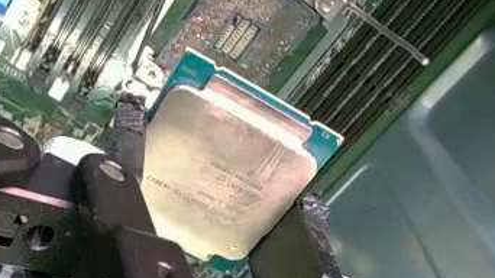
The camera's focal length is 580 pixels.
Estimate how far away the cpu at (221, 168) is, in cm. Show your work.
Real size: about 4.2 cm
Endpoints: (148, 125), (288, 208)
Size in pixels = sqrt((288 - 148)^2 + (208 - 125)^2) = 163 px
Distance = focal length * real size / size in pixels = 580 * 4.2 / 163 = 14.9 cm
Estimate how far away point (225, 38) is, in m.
0.26
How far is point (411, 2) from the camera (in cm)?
25.0
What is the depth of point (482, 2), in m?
0.25
